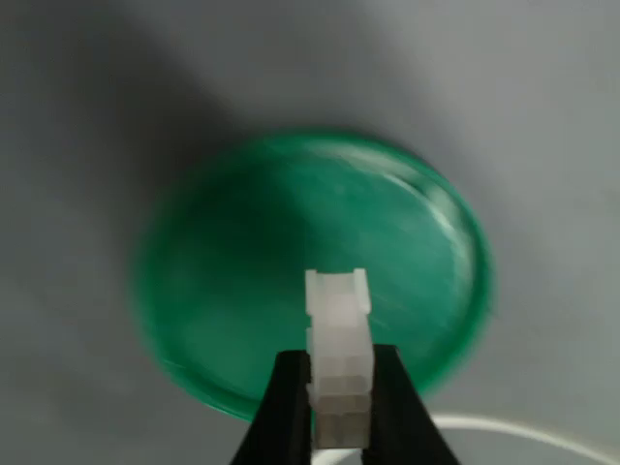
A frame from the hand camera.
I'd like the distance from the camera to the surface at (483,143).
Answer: 12.6 cm.
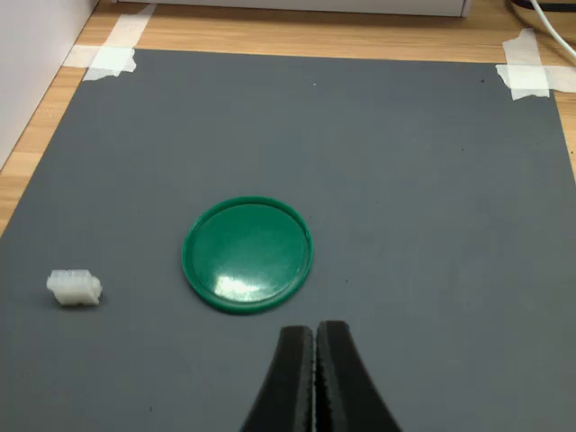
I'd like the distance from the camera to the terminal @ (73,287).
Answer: 33.3 cm.
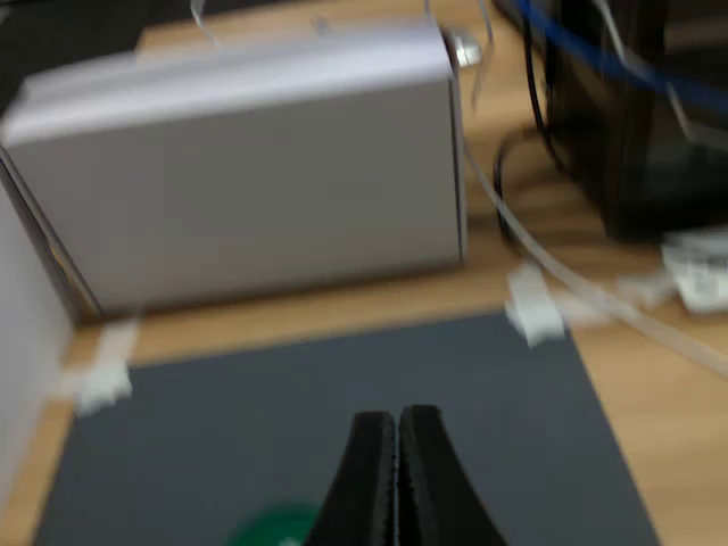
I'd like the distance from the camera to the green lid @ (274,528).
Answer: 43.1 cm.
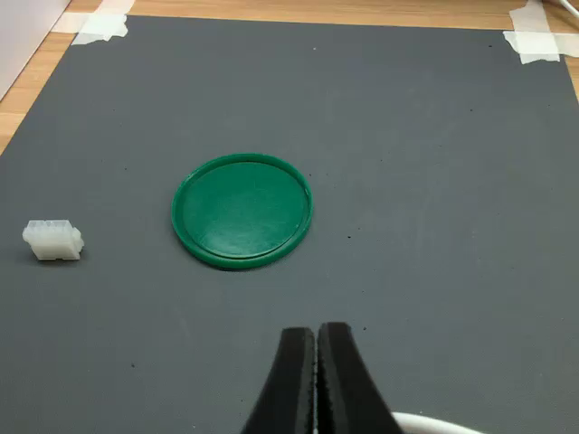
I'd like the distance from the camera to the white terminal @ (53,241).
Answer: 30.9 cm.
